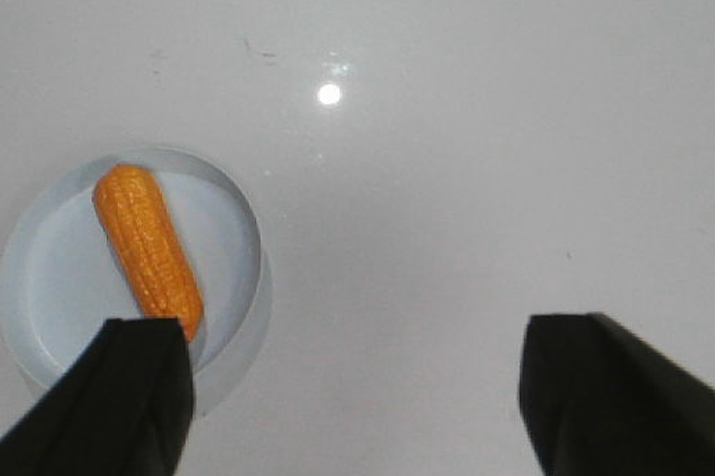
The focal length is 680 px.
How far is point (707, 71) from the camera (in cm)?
52.9
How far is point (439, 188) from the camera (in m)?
0.503
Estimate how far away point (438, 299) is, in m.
0.472
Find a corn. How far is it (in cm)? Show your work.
Pixel: (129, 204)
Edge pixels: (122, 266), (177, 241)
Apparent span = sqrt((177 - 122)^2 + (266 - 241)^2) = 60 px
Physical span: about 3.9 cm
Depth = focal length * physical span / apparent span = 680 * 3.9 / 60 = 44.2 cm
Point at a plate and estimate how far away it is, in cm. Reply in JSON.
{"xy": [61, 284], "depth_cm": 48.8}
